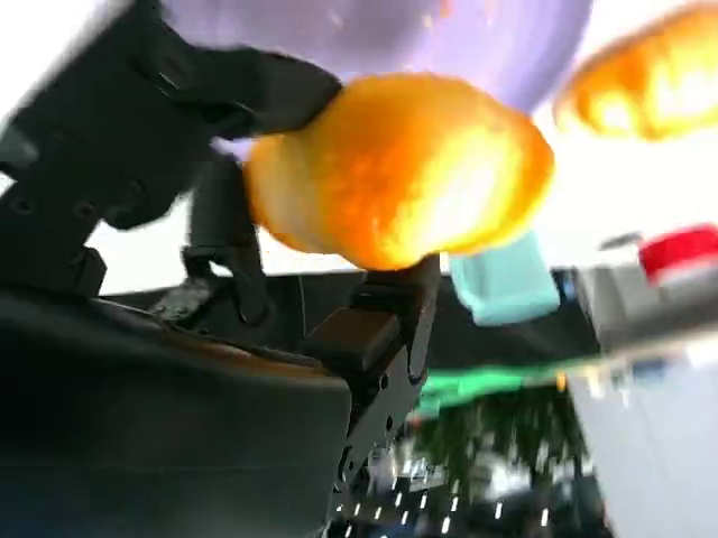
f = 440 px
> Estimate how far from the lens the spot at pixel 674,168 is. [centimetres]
Looks like 39 centimetres.
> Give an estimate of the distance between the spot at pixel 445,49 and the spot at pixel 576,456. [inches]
Looks like 163 inches.
